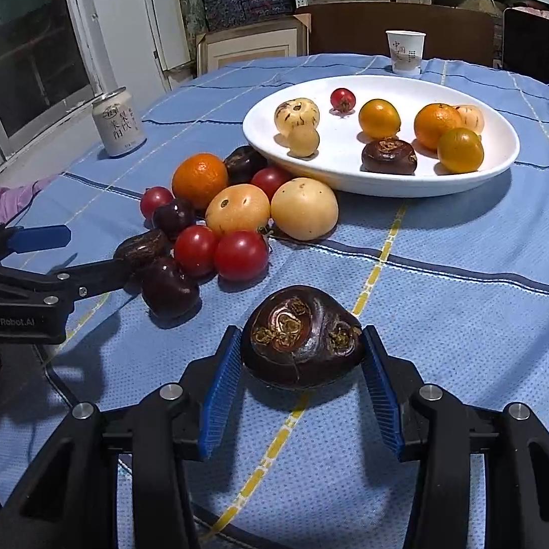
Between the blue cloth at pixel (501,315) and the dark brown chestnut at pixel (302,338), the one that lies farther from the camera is the blue cloth.
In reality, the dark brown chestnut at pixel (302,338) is 0.043 m wide.
